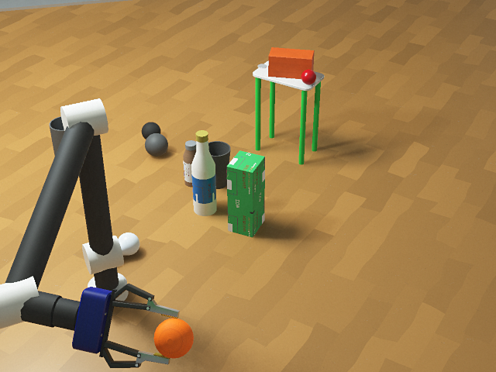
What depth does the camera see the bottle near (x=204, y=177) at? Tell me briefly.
The bottle near (x=204, y=177) sits 1.89 m from the camera.

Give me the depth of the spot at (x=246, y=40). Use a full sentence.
The distance from the camera to the spot at (x=246, y=40) is 2.84 m.

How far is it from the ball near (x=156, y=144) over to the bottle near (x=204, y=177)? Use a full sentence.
The vector from the ball near (x=156, y=144) to the bottle near (x=204, y=177) has a length of 0.31 m.

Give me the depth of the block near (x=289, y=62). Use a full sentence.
The distance from the camera to the block near (x=289, y=62) is 2.03 m.

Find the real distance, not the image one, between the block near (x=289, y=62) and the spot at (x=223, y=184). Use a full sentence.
The vector from the block near (x=289, y=62) to the spot at (x=223, y=184) has a length of 0.37 m.

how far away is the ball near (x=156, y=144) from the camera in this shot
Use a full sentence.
The z-distance from the camera to the ball near (x=156, y=144) is 2.15 m.

